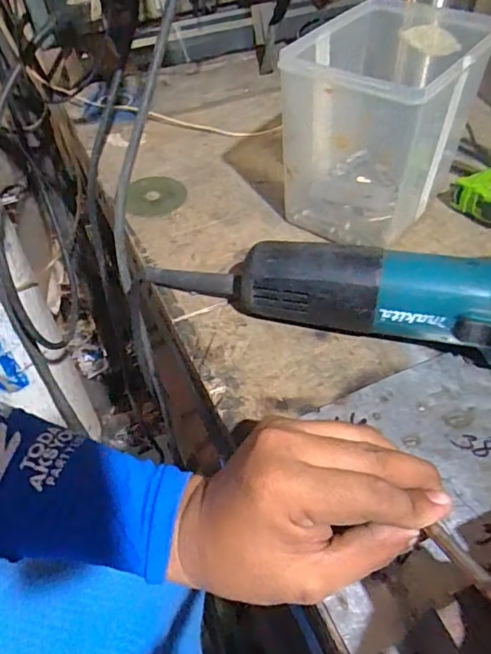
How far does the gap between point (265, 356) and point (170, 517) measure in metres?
0.15

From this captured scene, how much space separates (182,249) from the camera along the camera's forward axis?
47.7 cm

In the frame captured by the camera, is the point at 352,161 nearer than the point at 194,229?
No

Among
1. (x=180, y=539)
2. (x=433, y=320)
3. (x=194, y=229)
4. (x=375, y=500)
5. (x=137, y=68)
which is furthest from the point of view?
(x=137, y=68)

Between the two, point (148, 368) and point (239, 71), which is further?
point (239, 71)

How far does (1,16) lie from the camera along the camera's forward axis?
0.72 meters

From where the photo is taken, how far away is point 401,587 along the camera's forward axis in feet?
0.91

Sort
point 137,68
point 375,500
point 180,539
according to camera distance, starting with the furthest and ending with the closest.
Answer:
1. point 137,68
2. point 180,539
3. point 375,500

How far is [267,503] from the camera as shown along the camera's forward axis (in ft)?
0.76

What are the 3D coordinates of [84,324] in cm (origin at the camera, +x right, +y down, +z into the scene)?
(-49.9, -0.7, 157.1)

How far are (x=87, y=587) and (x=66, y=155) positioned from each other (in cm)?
58.1

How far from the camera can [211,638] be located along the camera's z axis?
3.062 feet

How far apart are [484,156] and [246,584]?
494 mm

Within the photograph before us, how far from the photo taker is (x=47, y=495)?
0.28 meters

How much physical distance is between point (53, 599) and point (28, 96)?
75.2 centimetres

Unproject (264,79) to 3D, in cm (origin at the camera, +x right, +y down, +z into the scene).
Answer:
(2.8, -35.3, 71.4)

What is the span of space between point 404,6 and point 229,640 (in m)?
1.00

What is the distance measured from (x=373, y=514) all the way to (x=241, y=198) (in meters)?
0.38

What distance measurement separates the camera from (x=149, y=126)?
619mm

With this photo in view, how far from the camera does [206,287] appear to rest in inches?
16.41

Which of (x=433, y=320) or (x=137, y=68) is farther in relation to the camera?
(x=137, y=68)

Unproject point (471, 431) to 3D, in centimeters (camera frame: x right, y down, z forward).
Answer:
(15.0, 6.9, 33.3)

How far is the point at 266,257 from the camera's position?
0.37m
